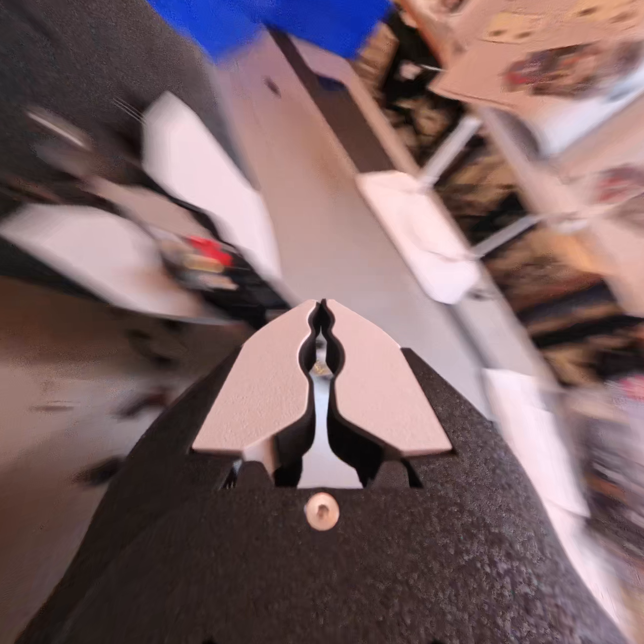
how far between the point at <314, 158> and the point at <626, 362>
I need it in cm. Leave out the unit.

208.9

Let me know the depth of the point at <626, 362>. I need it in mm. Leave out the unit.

1495

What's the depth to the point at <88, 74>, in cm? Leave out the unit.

7.8

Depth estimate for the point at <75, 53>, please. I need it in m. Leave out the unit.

0.075

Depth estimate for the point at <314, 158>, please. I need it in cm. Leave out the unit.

35.5

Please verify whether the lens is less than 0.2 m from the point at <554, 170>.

No

